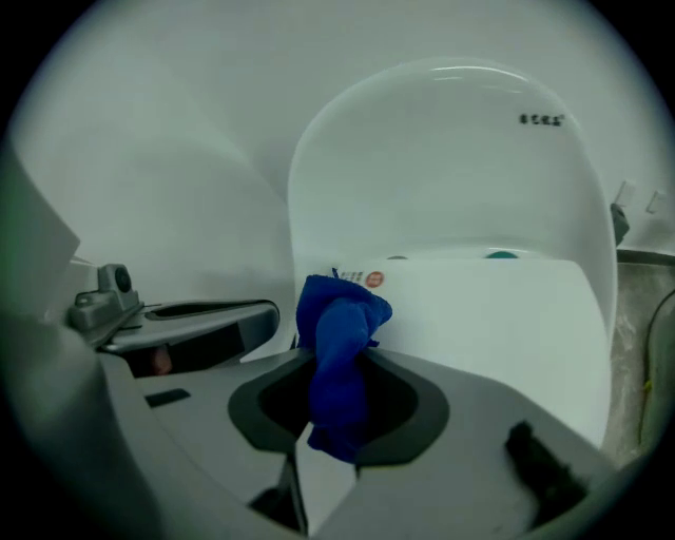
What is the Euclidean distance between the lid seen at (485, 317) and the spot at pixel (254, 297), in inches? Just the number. 24
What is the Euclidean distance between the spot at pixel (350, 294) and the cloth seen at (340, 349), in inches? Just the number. 2
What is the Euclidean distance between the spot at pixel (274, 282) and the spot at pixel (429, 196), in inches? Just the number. 24
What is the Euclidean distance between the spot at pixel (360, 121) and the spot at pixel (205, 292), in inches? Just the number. 21
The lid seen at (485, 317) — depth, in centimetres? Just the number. 11
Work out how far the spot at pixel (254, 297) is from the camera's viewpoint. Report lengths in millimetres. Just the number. 536
